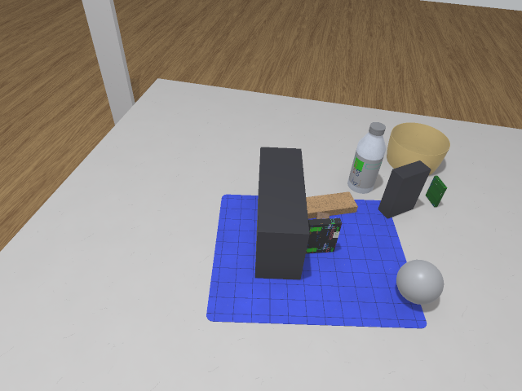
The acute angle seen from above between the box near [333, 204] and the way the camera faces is 75 deg.
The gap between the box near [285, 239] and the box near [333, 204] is 1.0 cm.
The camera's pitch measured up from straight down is 47 deg.
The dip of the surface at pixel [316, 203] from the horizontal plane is 0 deg.
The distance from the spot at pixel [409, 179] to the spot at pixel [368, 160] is 9.2 cm.
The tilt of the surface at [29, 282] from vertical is 90 deg.
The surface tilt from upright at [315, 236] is 0 deg.
